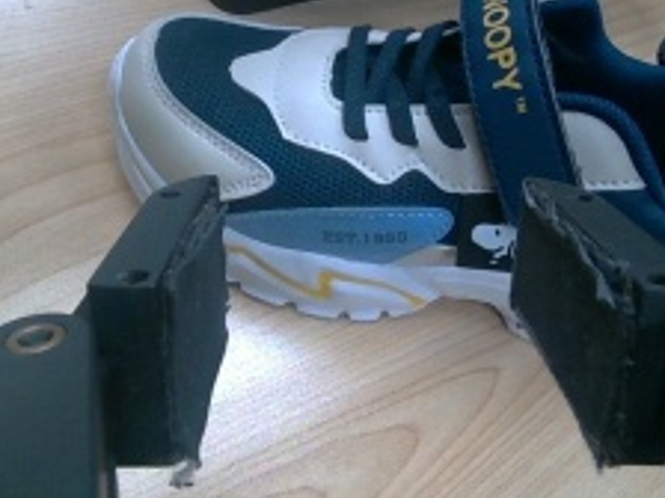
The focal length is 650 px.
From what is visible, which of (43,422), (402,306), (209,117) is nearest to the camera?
(43,422)

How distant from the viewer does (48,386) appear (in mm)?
66

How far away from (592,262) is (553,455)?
0.150 m

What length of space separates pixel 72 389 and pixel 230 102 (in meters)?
0.142

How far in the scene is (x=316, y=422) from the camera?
196 mm

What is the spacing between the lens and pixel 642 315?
0.077 m

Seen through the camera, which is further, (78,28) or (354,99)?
(78,28)

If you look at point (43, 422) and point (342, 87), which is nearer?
point (43, 422)

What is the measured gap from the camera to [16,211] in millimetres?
202

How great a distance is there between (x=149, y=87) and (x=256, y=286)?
7.0cm

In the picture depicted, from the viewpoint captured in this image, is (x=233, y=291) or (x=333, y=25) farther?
(x=333, y=25)

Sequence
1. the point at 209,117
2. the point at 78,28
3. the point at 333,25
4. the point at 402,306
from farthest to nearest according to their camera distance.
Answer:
the point at 333,25
the point at 78,28
the point at 402,306
the point at 209,117

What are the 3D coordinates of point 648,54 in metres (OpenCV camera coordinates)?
(0.180, -0.111, 0.364)

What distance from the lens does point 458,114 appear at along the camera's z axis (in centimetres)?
19.7

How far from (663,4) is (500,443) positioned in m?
0.325

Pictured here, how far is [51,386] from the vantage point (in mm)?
66

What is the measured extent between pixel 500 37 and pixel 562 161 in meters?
0.040

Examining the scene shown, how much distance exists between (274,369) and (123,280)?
0.128m

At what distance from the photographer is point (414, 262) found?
0.202 m

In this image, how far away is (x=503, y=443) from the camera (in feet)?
0.696

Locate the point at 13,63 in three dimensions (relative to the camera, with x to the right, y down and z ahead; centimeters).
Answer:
(-11.5, -6.7, 22.9)

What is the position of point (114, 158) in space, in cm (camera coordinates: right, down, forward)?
(-7.6, -3.1, 22.2)

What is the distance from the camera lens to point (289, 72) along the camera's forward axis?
0.201m
